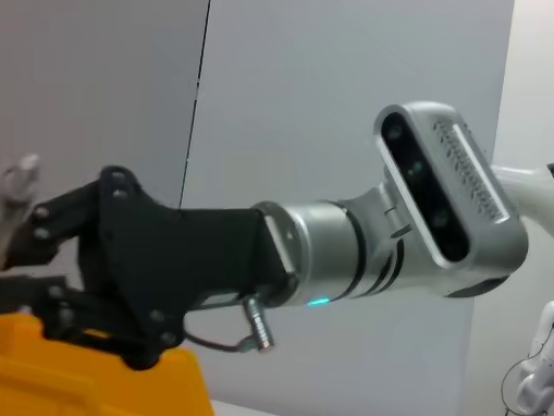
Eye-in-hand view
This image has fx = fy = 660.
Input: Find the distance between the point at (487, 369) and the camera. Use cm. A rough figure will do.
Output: 226 cm
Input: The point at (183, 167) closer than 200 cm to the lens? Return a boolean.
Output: True
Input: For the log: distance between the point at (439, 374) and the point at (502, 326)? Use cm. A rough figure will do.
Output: 161 cm
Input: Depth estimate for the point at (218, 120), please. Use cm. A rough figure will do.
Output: 89 cm
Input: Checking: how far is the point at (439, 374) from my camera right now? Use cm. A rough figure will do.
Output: 80 cm
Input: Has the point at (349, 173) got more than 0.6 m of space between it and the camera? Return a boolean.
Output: True
